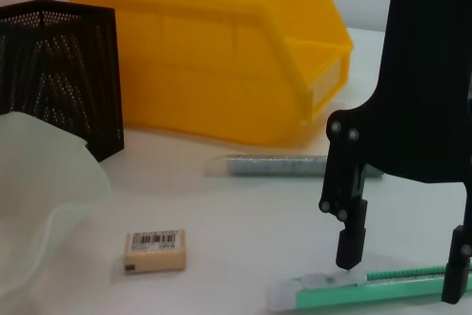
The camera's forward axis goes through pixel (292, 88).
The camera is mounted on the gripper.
1. quick one: x, y, z of the small tan eraser from the camera in cm? axes x right, y down, z forward.
(-7.5, 8.7, 30.9)
